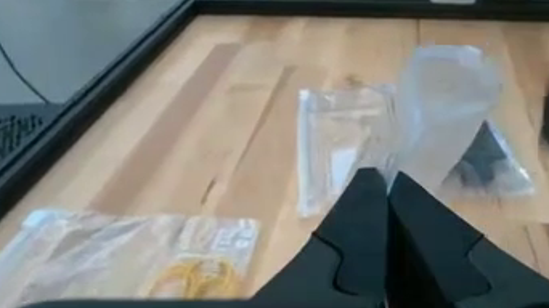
The estimated depth of the spot at (410, 231) from the camera is 0.077 m.
The distance separating the spot at (79, 106) and the spot at (410, 231) is roughly 0.421 m.
The spot at (134, 18) has a depth from the camera of 2.616 m.
Seen from the camera, the spot at (137, 23) lies at a depth of 2.574 m.
The camera is separated from the spot at (483, 251) by 0.069 m.
Taking depth into account, the spot at (524, 198) and the spot at (134, 18) are 2.540 m apart.
Measured from the camera, the spot at (524, 198) is 0.327 m away.
